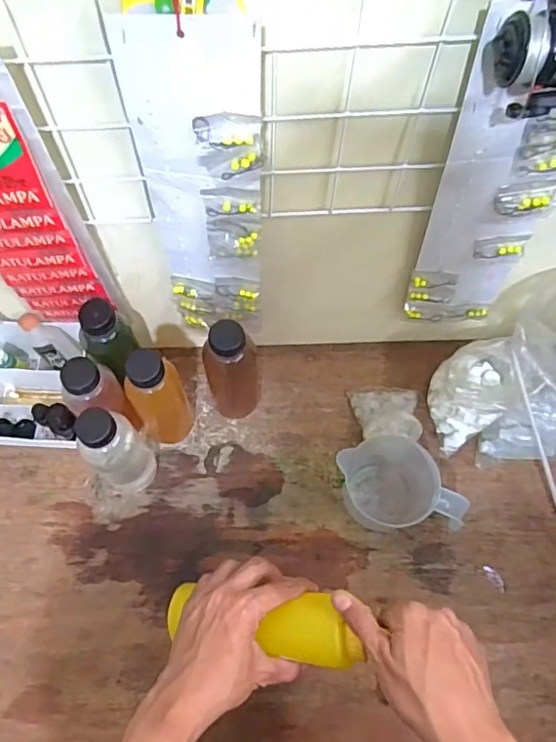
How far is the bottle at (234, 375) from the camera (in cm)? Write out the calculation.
Endpoints: (224, 319), (239, 419)
Physical size ≈ 12.6 cm
Size in the image = sqrt((239 - 224)^2 + (419 - 319)^2) = 101 px
Focal length ≈ 560 px
Distance from the camera = focal length * physical size / size in the image = 560 * 12.6 / 101 = 69.9 cm
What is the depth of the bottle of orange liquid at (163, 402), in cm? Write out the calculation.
Endpoints: (135, 349), (181, 441)
Physical size ≈ 12.5 cm
Size in the image = sqrt((181 - 135)^2 + (441 - 349)^2) = 103 px
Distance from the camera = focal length * physical size / size in the image = 560 * 12.5 / 103 = 68.0 cm
